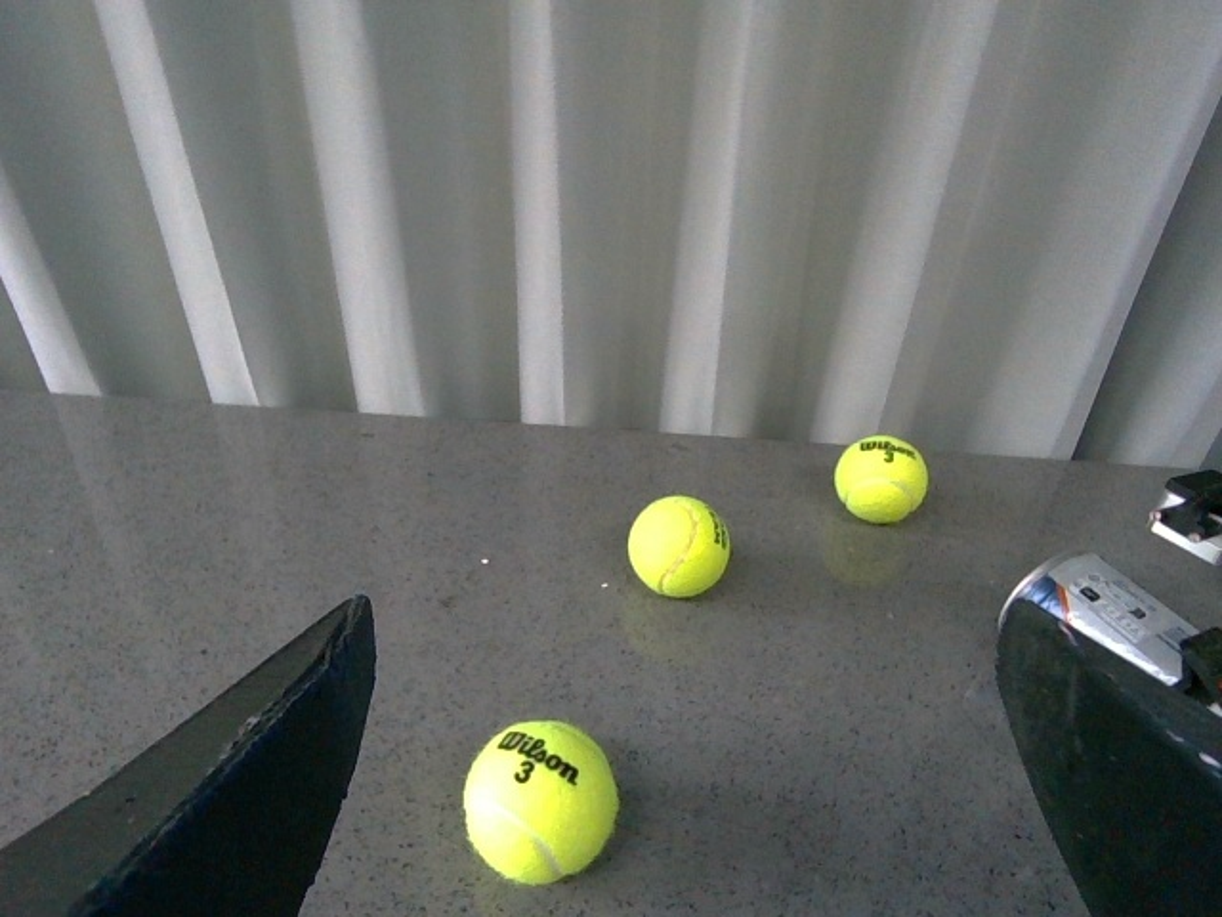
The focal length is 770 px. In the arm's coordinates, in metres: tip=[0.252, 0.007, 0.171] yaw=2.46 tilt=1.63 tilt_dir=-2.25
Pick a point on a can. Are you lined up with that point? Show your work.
Can: at (1079, 591)
Going straight down, the gripper lands: below the image
Error right in the image ≈ 0.222 m
Error up in the image ≈ 0.221 m
Image right, in the arm's axes = (cos(yaw), sin(yaw)) = (cos(2.46), sin(2.46)) = (-0.777, 0.630)
Image up, in the arm's axes = (-sin(yaw), cos(yaw)) = (-0.630, -0.777)
Move = error right × image right + error up × image up = 0.222 × (-0.777, 0.630) + 0.221 × (-0.630, -0.777) = (-0.312, -0.032) m
Target = tip + move = (0.252, 0.007) + (-0.312, -0.032) = (-0.060, -0.025) m
Length of the move = √((-0.312)² + (-0.032)²) = 0.314 m
Lined up (within 0.02 m)? 0.314 ≥ 0.02, so no
